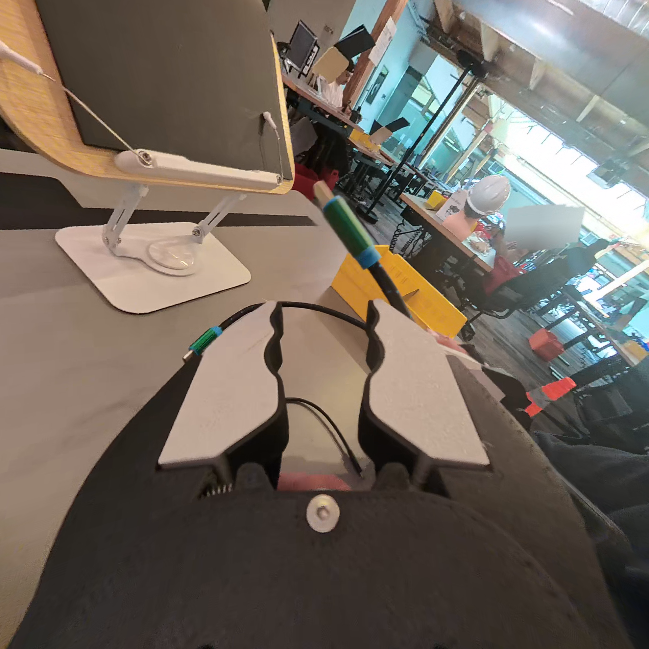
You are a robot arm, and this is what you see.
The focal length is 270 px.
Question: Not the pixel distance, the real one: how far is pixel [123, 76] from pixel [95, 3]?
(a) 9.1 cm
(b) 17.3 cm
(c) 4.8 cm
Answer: c

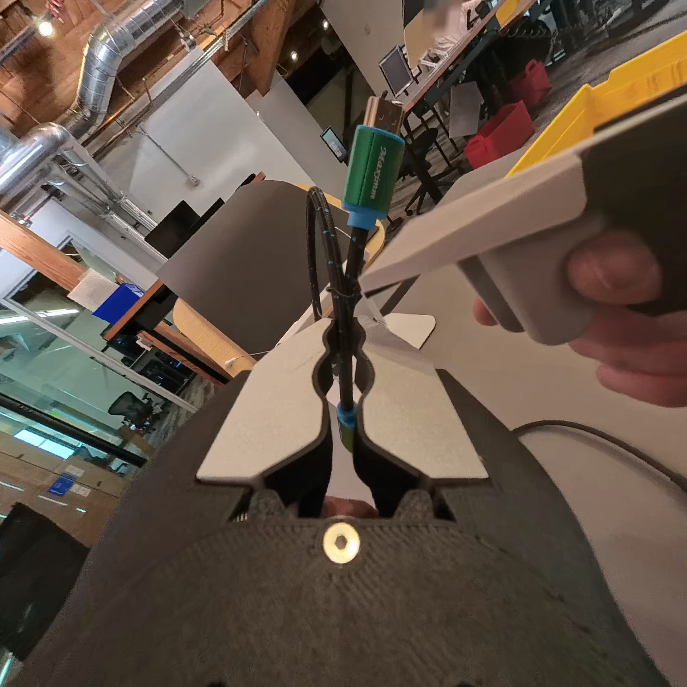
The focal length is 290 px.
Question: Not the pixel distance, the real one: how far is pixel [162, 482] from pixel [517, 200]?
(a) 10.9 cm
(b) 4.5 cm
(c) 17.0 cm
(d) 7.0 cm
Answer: a

